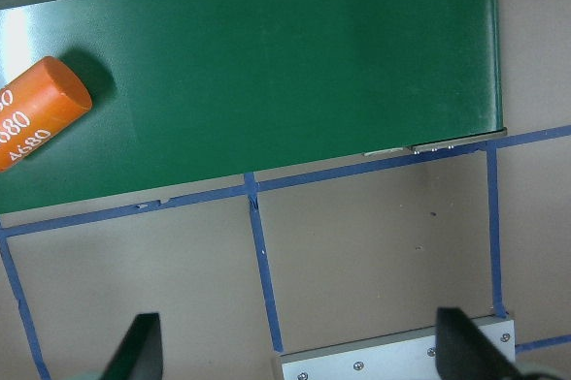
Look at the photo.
Looking down the gripper's axis, how far ahead of the tips is the orange cylinder near (48, 97)?
16.0 centimetres.
Quick one: lateral offset from the jaws to the orange cylinder near (48, 97)?
That's 16.0 centimetres left.
